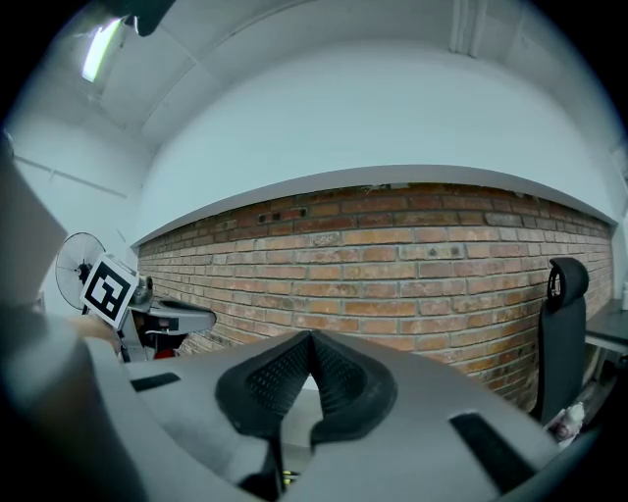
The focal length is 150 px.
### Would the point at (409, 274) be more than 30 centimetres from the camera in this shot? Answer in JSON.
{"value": true}

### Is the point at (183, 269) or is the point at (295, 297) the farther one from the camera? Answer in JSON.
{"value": "point at (183, 269)"}

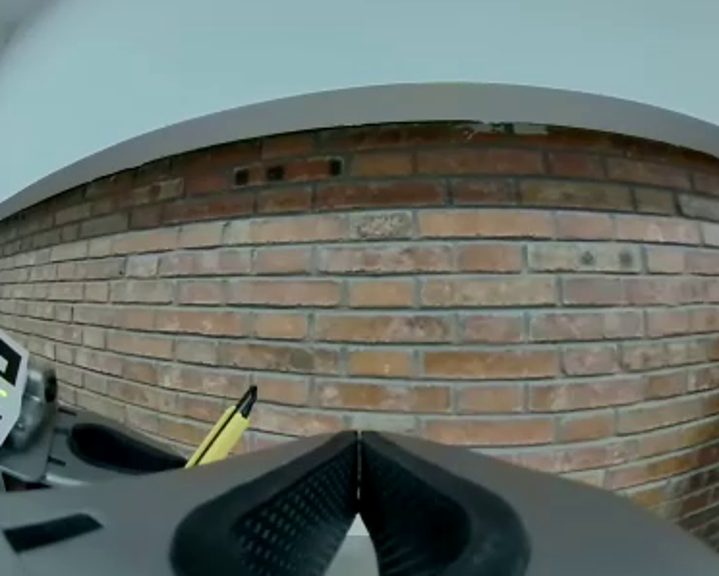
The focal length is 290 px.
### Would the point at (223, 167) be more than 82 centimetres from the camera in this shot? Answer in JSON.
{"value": false}

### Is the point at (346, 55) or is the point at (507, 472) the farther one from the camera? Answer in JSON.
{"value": "point at (346, 55)"}

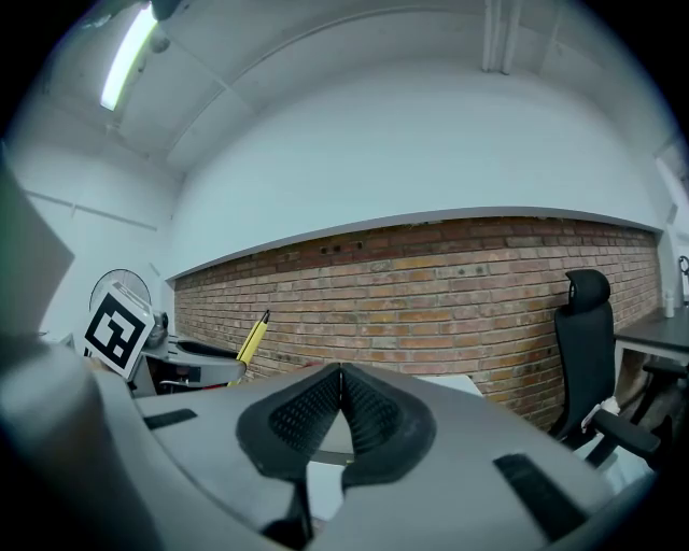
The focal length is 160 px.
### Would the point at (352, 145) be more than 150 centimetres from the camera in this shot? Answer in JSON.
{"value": false}

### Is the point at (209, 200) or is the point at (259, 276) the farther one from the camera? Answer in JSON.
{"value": "point at (209, 200)"}

